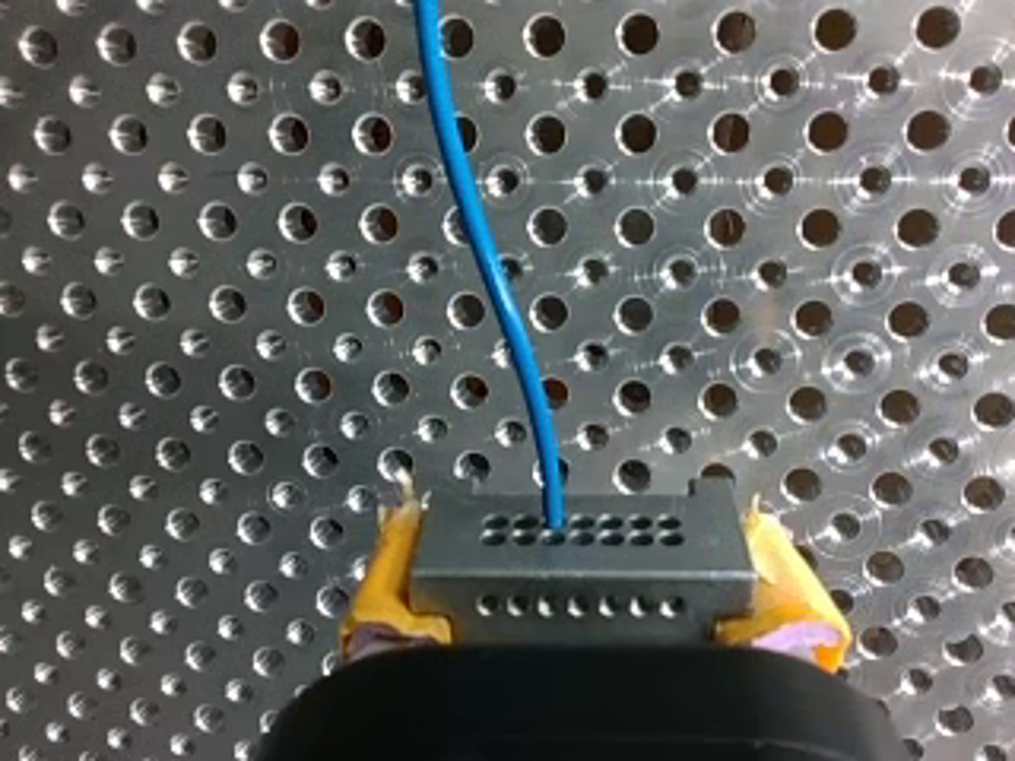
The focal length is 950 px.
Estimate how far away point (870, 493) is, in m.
0.225
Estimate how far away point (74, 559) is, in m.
0.265
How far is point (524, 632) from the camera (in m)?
0.117
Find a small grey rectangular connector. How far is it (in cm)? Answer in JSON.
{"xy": [632, 578], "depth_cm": 11.3}
